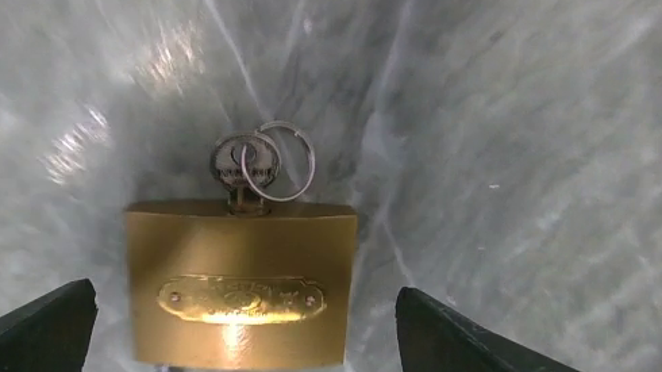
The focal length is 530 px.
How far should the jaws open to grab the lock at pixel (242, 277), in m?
0.065 m

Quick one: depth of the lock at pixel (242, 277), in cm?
15.0 cm

